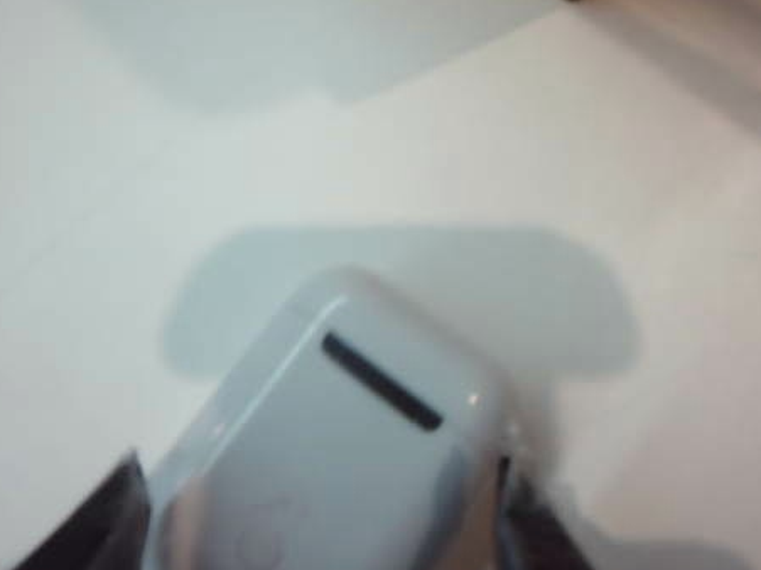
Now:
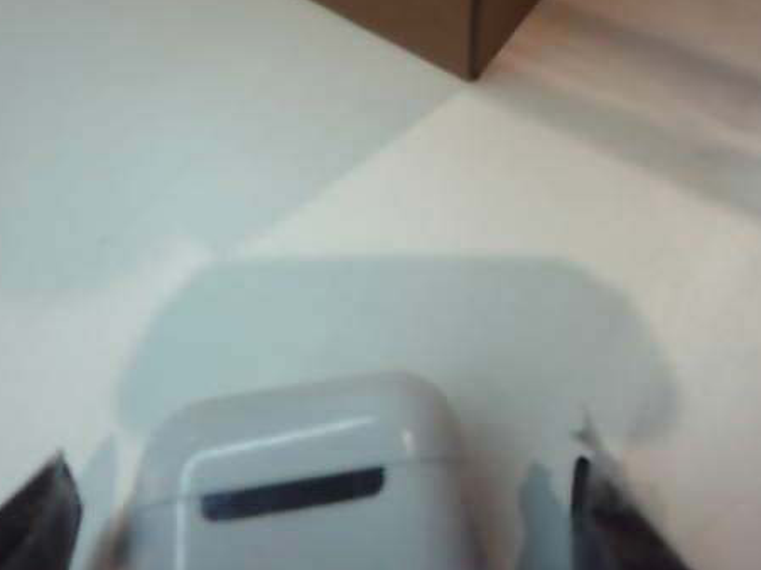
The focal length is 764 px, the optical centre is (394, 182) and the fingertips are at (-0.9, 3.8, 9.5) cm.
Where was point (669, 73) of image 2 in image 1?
[739, 25]
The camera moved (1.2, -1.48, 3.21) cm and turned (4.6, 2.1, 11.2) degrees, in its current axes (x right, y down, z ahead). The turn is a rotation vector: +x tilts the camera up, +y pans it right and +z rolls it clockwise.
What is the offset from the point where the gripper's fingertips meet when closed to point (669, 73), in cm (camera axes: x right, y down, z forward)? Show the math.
Match in image 1: (739, 25)
Lens distortion: small
Without the rotation = (739, 25) rotated by (-4.6, -2.1, -11.2) degrees = (671, 30)
Parallax in y = 30 − 73 = -43 px
Pixels from centre = 30 − 182 = -152 px
Depth = (focal length × move down − pixels from centre × move ahead) ÷ parallax = (764 × (-1.48) − (-152) × 3.21) ÷ (-43) = (-1130.72 − (-487.92)) ÷ (-43) = -642.8 ÷ (-43) = 14.9 cm
Right of the camera = (x − centre x) × depth ÷ focal length = (669 − 394) × 14.9 ÷ 764 = 5.4 cm
Down from the camera = (y − centre y) × depth ÷ focal length = (73 − 182) × 14.9 ÷ 764 = -2.1 cm
Offset = (right, down, depth) − fingertips = (5.4, -2.1, 14.9) − (-0.9, 3.8, 9.5) = (6.3, -5.9, 5.4) cm
Would the fingertips close on that exact spot? no
